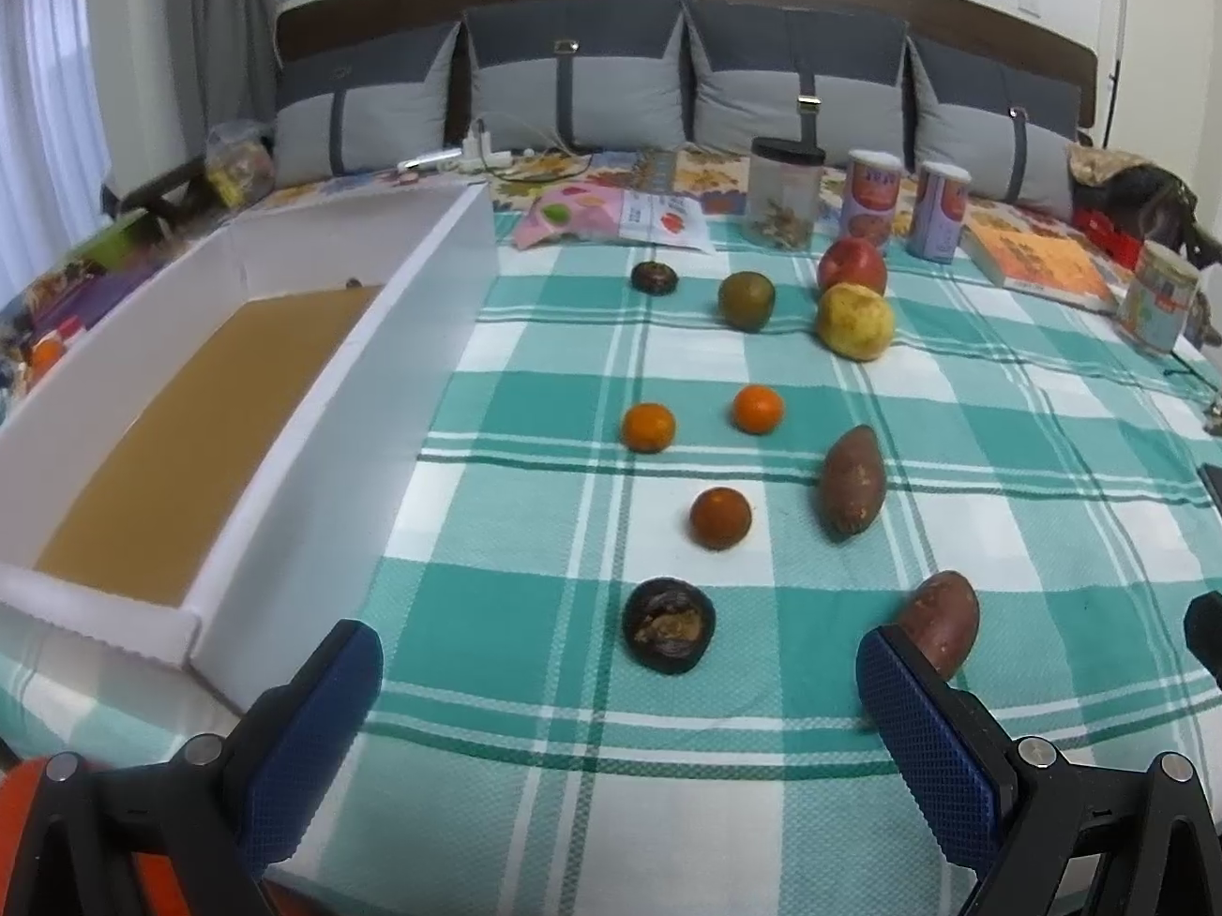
[request] Is the green fruit located at <745, 300> the wrong answer to 'which is more to the left in this image, the green fruit located at <745, 300> or the book located at <1026, 262>?'
[reply] no
[request] Suppose the image is a map with north at the top. Is the small dark fruit located at <667, 618> north of the book located at <1026, 262>?
[reply] no
[request] If the camera fired its flash, would the small dark fruit located at <667, 618> catch less of that light than the green fruit located at <745, 300>?
[reply] no
[request] If someone said the green fruit located at <745, 300> is farther from the camera than the small dark fruit located at <667, 618>, would they be right or wrong?
[reply] right
